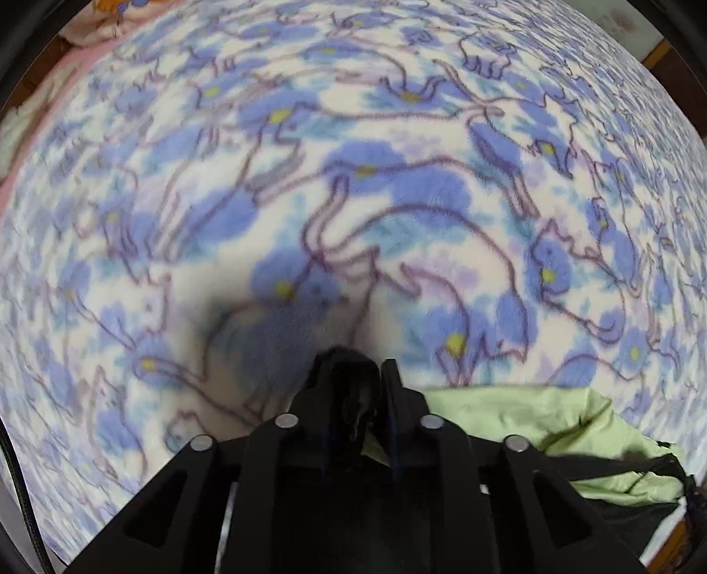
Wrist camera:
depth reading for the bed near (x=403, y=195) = 14.7 centimeters.
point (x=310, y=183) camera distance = 14.8 centimeters.
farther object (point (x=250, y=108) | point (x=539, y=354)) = Point (x=250, y=108).
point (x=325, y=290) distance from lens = 14.0 centimeters.
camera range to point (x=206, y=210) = 14.6 centimeters.
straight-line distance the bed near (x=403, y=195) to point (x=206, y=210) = 11.5 centimeters.
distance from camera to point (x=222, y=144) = 15.3 centimeters.
